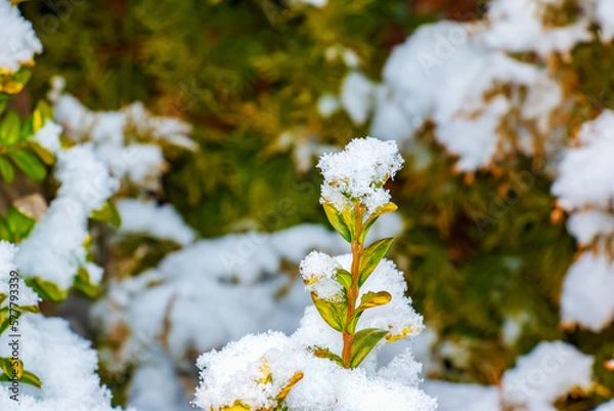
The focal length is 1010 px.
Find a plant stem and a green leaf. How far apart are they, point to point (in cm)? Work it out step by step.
Plant stem: at (354, 287), depth ~ 36.3 cm
Green leaf: at (373, 257), depth ~ 36.8 cm
Gap across the image ~ 1.2 cm
Depth gap = 36.8 - 36.3 = 0.5 cm
Total distance = sqrt(gap across the image**2 + depth gap**2) = sqrt(1.2**2 + 0.5**2) = 1.3 cm
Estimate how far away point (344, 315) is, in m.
0.368
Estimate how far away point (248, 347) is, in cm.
35.5
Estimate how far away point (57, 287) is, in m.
0.485
